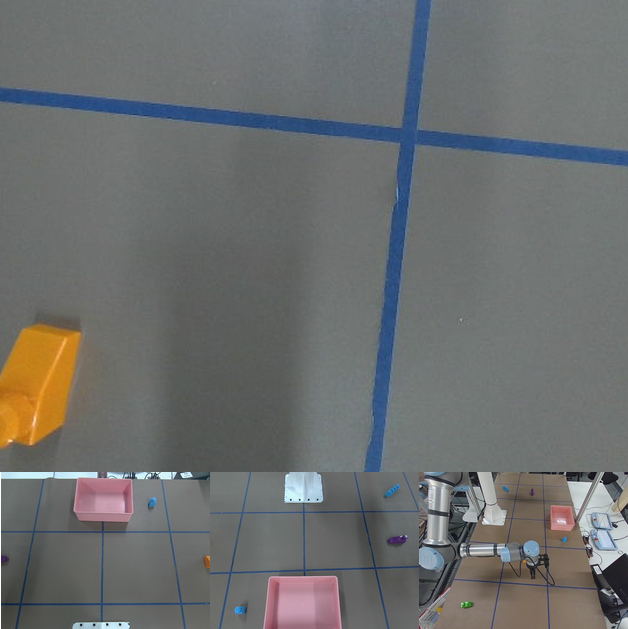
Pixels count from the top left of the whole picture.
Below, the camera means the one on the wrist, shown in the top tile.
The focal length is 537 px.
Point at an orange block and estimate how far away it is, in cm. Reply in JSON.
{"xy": [30, 385], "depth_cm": 33.4}
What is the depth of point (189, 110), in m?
0.37
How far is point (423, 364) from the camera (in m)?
0.35
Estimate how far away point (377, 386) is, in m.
0.35
